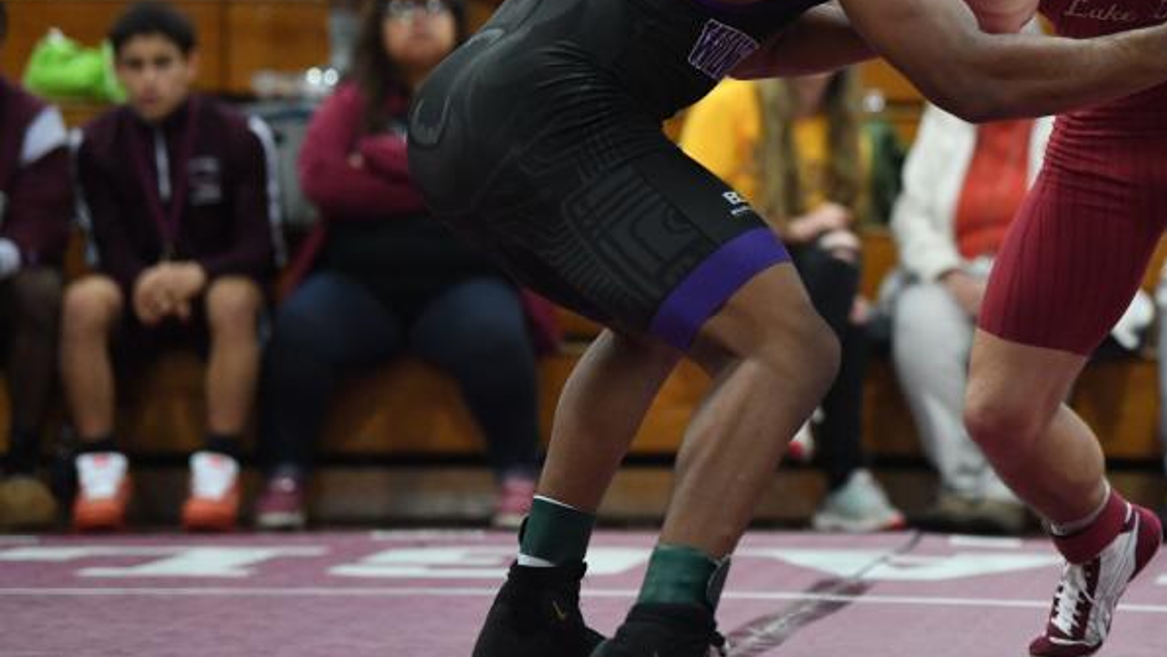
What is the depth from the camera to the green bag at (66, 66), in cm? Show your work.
Edges: (21, 80), (118, 80)
Real size parallel to the image plane ≈ 27.6 cm
Size in the image = 118 - 21 = 97 px
Focal length ≈ 5280 px
Depth = focal length × real size / size in the image = 5280 × 27.6 / 97 = 1502.4 cm
